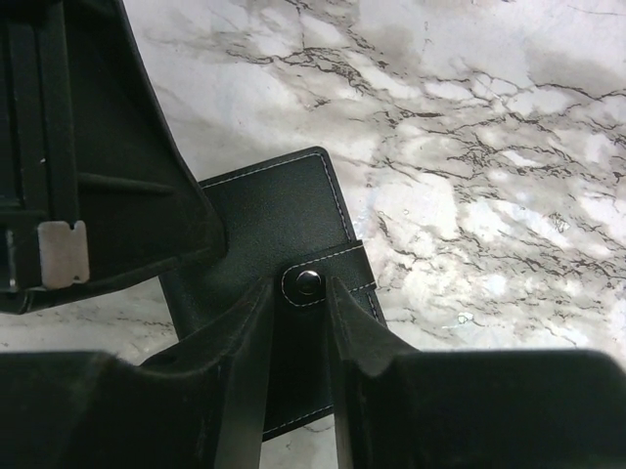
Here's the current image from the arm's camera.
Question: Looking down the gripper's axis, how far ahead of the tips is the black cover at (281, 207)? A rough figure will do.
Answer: 30 mm.

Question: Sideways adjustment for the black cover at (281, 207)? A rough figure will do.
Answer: 8 mm left.

